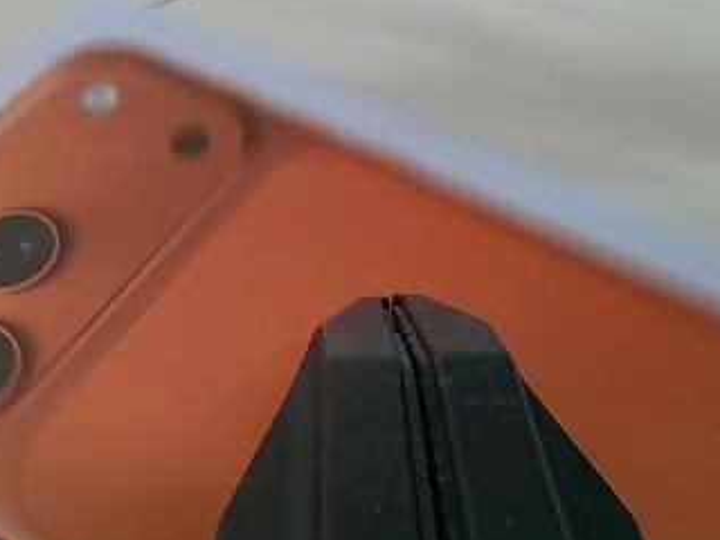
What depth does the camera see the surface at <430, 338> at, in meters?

About 0.082 m.

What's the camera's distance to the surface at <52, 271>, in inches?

I'd estimate 5.1 in.

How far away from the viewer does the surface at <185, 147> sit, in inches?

Approximately 5.7 in.

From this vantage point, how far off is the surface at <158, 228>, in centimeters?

About 13.4 cm from the camera.

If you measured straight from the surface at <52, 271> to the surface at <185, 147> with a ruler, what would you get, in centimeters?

roughly 3.0 cm

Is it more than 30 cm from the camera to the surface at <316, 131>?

No

